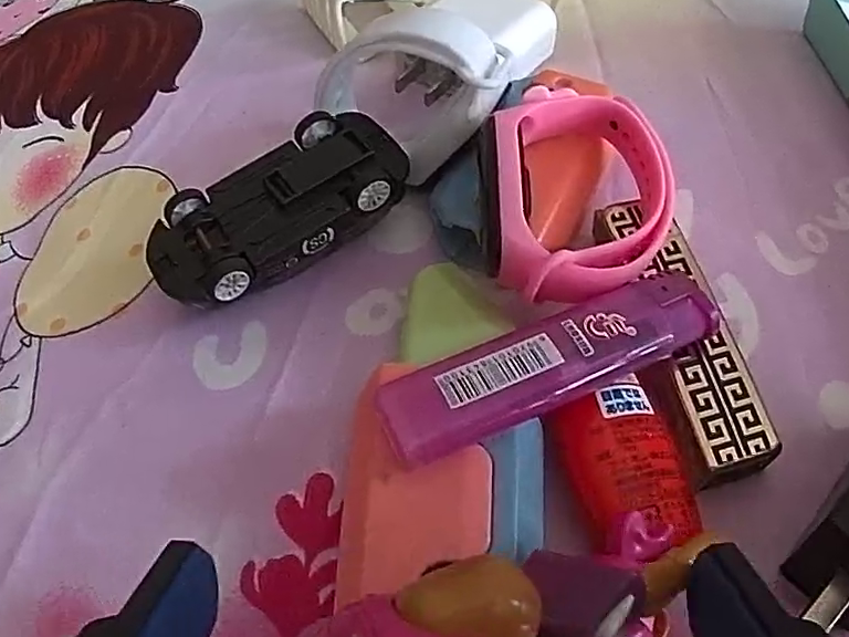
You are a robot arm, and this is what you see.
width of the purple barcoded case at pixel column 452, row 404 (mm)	18
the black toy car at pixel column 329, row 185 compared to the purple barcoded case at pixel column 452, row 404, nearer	purple barcoded case
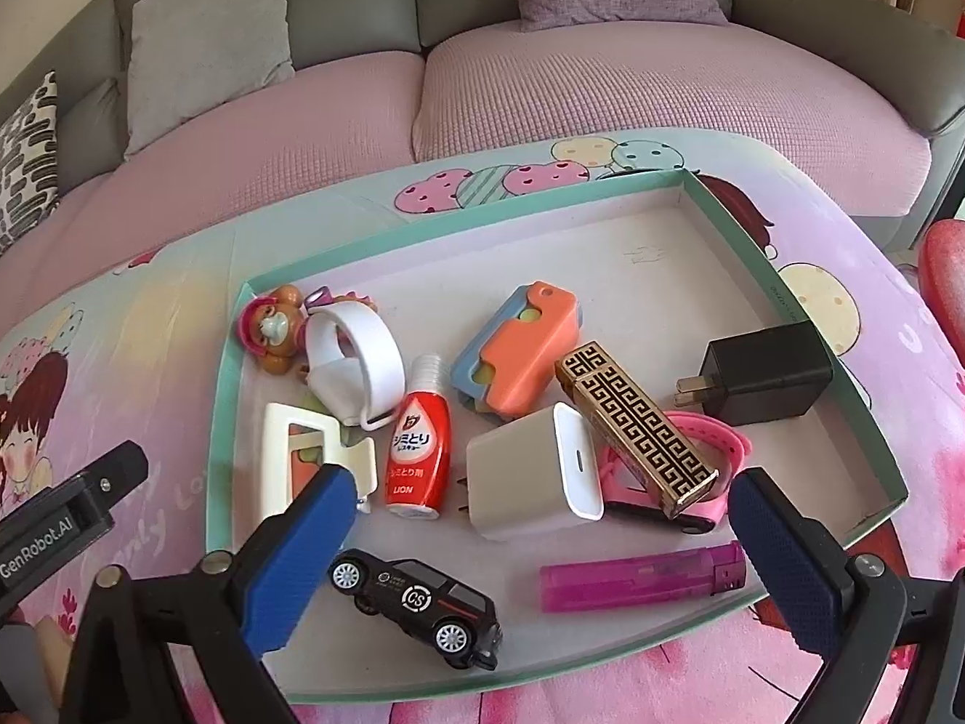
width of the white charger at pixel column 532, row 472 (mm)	49
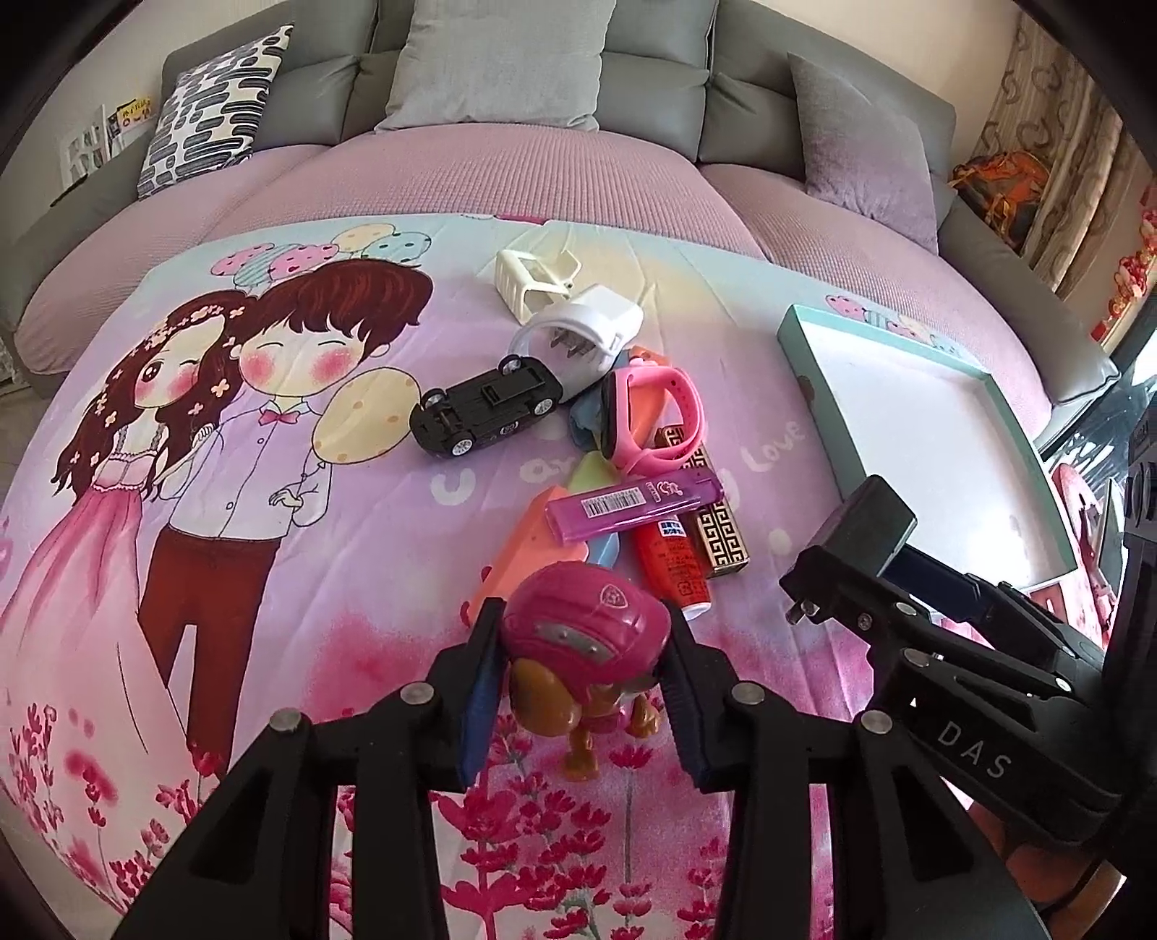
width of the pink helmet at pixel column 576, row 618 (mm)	35
